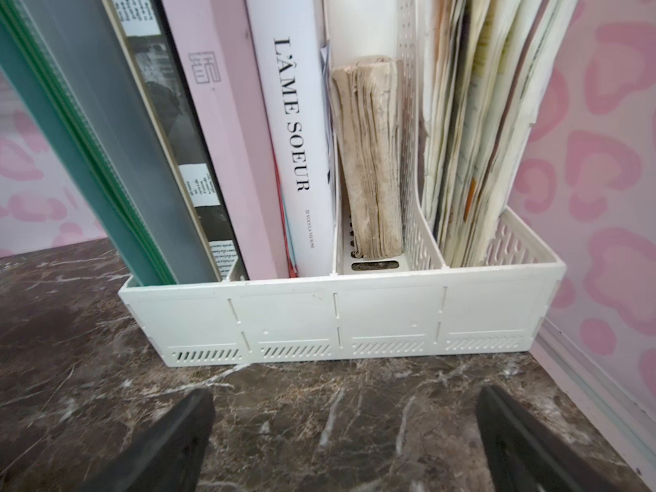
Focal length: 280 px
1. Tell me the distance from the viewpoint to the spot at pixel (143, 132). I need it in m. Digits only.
0.203
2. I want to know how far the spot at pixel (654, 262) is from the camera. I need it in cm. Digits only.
21.2
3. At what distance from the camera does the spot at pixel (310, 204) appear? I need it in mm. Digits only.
243
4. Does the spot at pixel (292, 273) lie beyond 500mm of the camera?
no
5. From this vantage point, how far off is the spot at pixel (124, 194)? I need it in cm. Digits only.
19.1
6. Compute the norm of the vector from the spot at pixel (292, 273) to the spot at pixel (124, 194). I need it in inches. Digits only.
5.7
